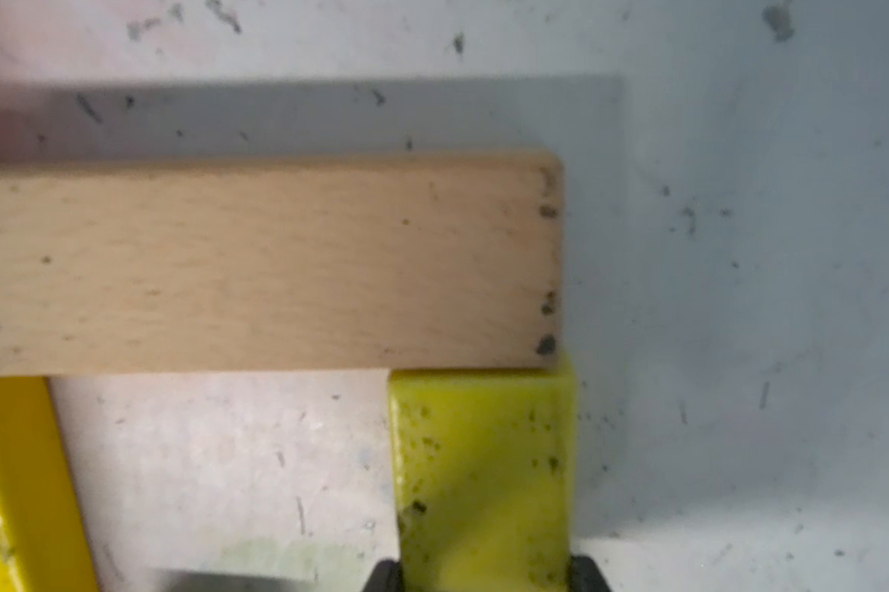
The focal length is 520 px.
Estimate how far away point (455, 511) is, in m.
0.08
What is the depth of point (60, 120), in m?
0.08
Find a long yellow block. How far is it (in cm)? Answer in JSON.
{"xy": [483, 427], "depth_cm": 7.9}
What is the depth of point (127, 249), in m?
0.07
